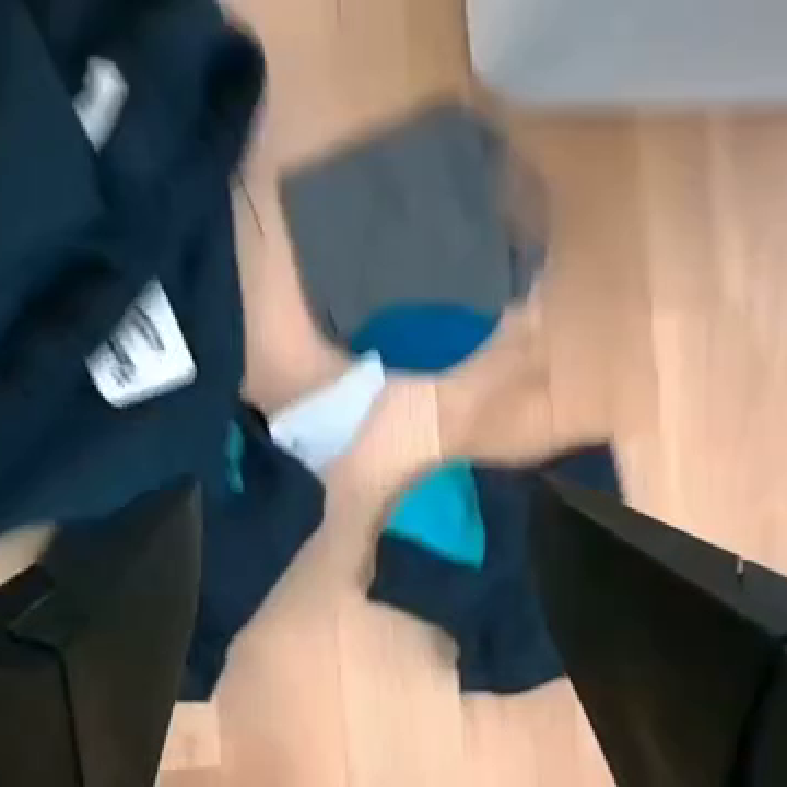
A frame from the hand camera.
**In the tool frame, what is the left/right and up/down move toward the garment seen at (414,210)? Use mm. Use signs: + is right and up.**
(35, 25)

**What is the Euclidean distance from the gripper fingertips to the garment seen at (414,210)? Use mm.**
206

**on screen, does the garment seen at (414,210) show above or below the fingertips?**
above

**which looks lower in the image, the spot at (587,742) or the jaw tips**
the spot at (587,742)

